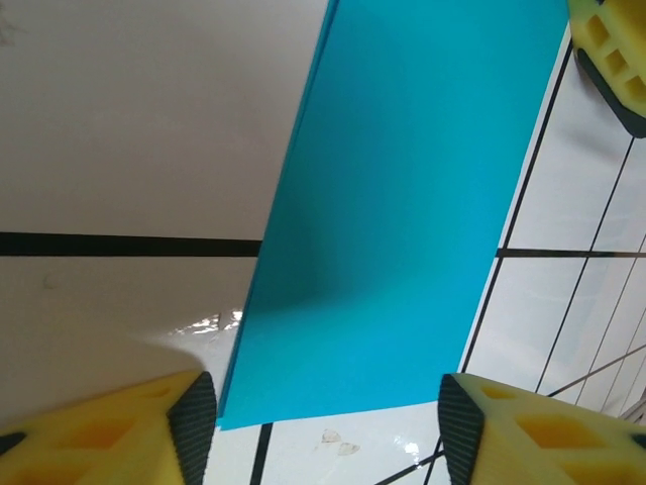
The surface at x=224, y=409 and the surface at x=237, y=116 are 7.0 centimetres apart.
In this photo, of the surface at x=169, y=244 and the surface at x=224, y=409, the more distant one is the surface at x=224, y=409.
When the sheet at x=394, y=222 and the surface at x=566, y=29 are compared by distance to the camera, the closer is the sheet at x=394, y=222.
